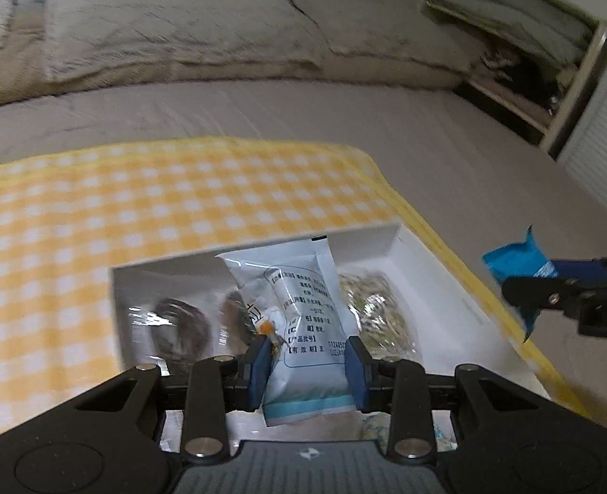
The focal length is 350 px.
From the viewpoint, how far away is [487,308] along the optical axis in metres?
0.399

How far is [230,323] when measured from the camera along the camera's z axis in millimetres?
279

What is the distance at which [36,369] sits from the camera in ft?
0.678

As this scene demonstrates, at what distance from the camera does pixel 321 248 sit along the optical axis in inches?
6.90

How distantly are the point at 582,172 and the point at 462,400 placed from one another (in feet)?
4.415

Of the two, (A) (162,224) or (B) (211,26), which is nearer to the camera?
(A) (162,224)

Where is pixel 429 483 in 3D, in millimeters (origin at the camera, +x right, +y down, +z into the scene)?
(22, 40, 48)

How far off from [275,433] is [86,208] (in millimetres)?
313

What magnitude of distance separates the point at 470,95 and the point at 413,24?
392mm

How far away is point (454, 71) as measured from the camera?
1167 millimetres

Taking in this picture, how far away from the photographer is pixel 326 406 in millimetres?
137

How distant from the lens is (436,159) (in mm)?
709

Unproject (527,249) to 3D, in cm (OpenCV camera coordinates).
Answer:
(13.0, 0.0, 17.5)

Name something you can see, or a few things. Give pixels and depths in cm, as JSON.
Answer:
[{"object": "white packet", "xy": [298, 318], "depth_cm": 14.6}]

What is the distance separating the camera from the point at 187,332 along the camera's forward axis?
0.837ft

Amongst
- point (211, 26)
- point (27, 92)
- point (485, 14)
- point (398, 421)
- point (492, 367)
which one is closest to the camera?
point (398, 421)

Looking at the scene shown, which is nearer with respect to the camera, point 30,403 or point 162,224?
point 30,403

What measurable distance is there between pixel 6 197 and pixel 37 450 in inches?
16.62
